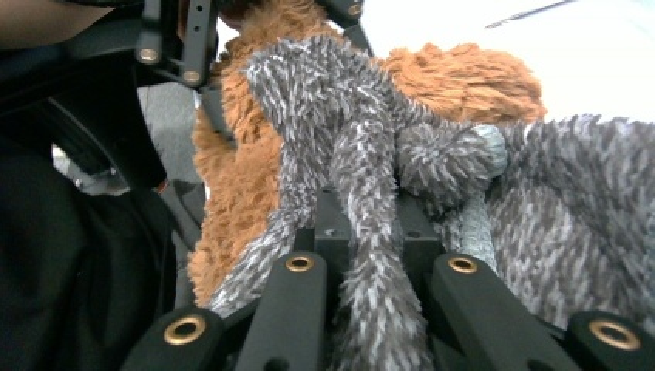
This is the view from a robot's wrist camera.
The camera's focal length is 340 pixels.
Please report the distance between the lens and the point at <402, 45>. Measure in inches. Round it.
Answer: 14 inches.
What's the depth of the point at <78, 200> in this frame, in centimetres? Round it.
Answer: 32 centimetres.
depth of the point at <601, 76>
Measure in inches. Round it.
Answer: 11 inches.
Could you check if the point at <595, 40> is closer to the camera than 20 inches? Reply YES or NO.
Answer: YES.
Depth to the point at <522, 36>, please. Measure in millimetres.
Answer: 319 millimetres.
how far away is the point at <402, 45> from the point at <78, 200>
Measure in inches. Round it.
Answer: 14 inches.
